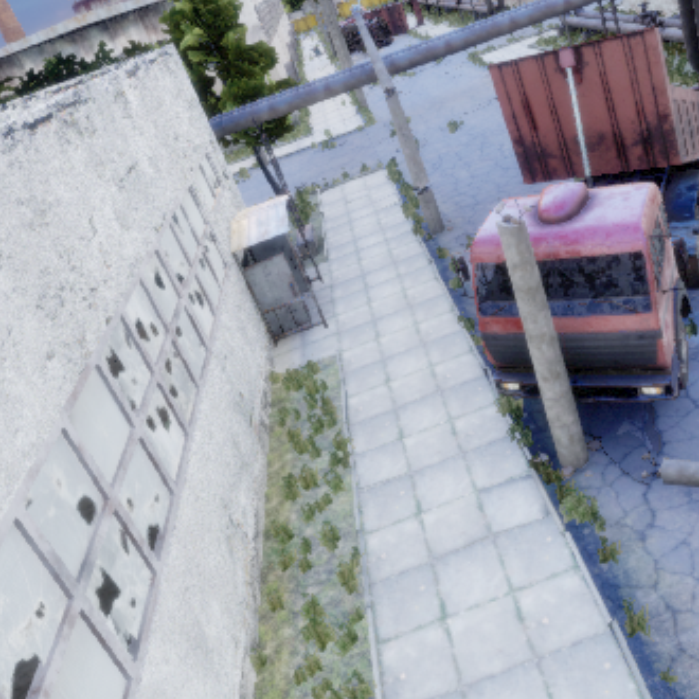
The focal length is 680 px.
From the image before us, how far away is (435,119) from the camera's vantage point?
3303 centimetres

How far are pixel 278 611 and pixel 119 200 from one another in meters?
6.92

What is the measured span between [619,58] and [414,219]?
39.8 ft

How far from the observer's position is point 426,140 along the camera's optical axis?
30.1m

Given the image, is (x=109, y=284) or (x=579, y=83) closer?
(x=109, y=284)

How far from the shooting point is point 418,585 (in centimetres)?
1083

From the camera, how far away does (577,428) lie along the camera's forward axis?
36.0 feet

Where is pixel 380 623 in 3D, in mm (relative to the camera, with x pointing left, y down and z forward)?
(-498, 3765, 10584)

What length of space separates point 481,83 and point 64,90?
967 inches

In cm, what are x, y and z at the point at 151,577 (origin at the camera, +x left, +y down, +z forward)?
(227, 254, 882)

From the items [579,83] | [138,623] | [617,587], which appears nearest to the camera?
[138,623]

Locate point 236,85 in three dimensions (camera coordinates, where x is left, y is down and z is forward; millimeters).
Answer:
(3971, -9338, 22884)

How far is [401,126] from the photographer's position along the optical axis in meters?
19.7

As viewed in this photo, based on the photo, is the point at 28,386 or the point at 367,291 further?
the point at 367,291

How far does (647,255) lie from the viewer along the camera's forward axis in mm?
9460

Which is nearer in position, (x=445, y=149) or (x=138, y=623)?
(x=138, y=623)

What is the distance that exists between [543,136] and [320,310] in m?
7.91

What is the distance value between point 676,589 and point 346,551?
5.06 metres

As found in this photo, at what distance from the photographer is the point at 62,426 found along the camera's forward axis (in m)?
7.71

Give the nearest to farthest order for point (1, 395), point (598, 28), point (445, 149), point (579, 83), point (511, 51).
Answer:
point (1, 395)
point (579, 83)
point (445, 149)
point (598, 28)
point (511, 51)

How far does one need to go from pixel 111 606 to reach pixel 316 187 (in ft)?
66.0

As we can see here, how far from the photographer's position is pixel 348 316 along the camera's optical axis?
18644mm

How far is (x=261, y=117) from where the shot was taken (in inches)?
815
